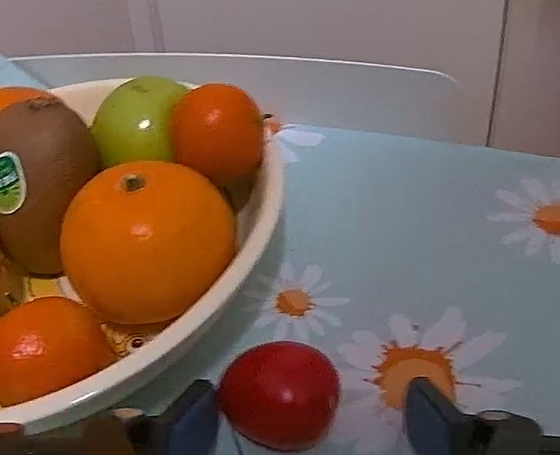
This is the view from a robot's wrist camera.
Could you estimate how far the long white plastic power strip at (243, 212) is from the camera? No long white plastic power strip in view
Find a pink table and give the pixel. Can't see any pink table
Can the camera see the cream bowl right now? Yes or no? Yes
